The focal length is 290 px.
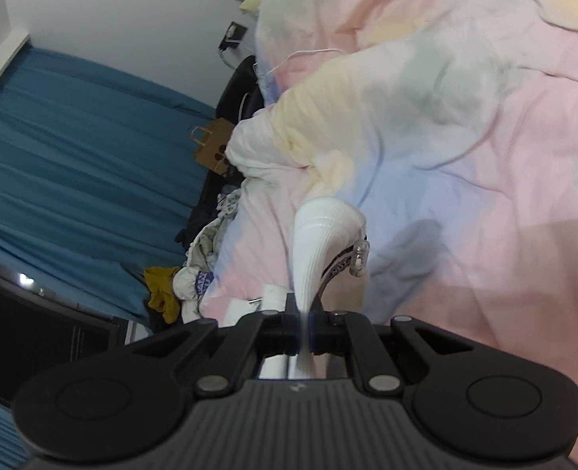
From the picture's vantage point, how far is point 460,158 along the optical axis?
249 millimetres

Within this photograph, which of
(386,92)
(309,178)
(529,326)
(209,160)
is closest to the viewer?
(529,326)

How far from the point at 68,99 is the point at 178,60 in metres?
0.830

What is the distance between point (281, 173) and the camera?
1.950ft

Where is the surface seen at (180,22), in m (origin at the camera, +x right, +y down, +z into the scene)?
(-0.575, -1.092, 1.156)

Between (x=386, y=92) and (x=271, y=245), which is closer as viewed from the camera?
(x=386, y=92)

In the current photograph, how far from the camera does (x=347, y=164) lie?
0.432 m

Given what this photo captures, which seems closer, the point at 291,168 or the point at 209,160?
the point at 291,168

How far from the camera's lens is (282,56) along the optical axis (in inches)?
22.39

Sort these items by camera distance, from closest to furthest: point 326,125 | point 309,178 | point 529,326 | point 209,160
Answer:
point 529,326 < point 326,125 < point 309,178 < point 209,160

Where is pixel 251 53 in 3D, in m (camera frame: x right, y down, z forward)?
(-0.201, -0.929, 1.299)

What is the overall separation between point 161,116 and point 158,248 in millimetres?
867

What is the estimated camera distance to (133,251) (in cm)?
157.4

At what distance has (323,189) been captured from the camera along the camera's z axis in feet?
1.543

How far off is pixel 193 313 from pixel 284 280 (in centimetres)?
85.8

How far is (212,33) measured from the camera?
1227mm

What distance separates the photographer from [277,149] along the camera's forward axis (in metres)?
0.570

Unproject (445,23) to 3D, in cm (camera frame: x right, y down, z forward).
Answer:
(19.5, -26.9, 26.3)

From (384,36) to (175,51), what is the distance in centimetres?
146.4

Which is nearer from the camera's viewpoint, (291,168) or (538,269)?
(538,269)

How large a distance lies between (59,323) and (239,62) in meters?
1.993

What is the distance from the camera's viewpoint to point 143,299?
1490 millimetres

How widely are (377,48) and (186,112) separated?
5.937 feet
